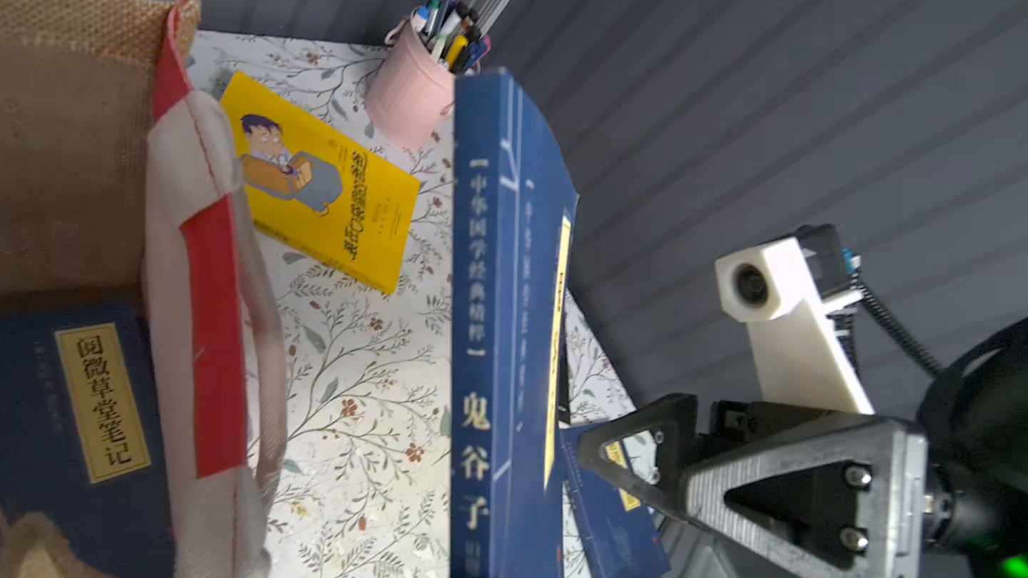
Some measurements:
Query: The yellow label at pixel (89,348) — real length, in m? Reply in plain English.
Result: The overall length of the yellow label at pixel (89,348) works out to 0.09 m.
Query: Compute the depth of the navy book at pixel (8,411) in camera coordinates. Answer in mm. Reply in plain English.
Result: Looking through the camera, the navy book at pixel (8,411) is about 274 mm away.
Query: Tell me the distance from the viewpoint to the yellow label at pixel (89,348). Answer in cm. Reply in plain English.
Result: The estimated depth of the yellow label at pixel (89,348) from the camera is 31 cm.
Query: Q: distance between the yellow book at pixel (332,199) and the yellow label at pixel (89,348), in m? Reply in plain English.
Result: From the yellow book at pixel (332,199) to the yellow label at pixel (89,348) it is 0.25 m.
